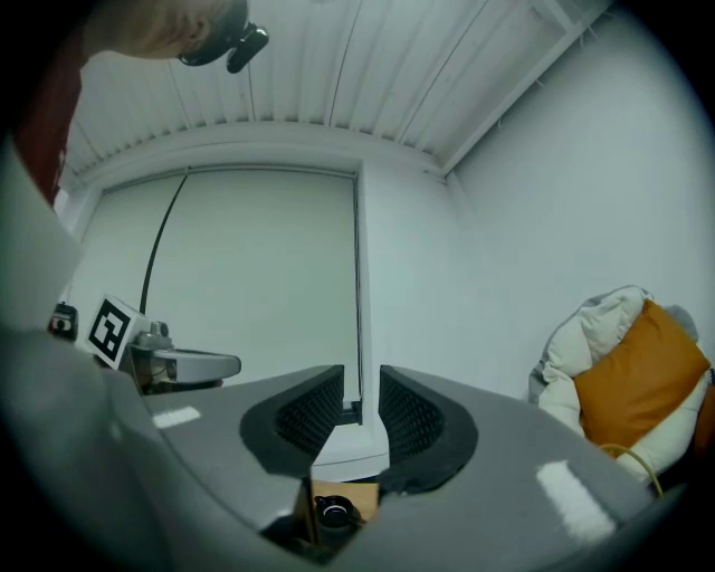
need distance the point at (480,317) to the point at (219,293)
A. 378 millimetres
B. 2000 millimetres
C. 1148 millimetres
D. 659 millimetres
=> B
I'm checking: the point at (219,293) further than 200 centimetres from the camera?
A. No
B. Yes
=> A
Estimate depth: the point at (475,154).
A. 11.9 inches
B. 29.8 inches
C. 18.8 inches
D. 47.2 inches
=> D
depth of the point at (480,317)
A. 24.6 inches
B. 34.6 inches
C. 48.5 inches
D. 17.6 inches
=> C
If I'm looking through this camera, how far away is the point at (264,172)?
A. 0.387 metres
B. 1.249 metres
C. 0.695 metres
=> B
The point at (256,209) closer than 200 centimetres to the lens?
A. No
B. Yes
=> B
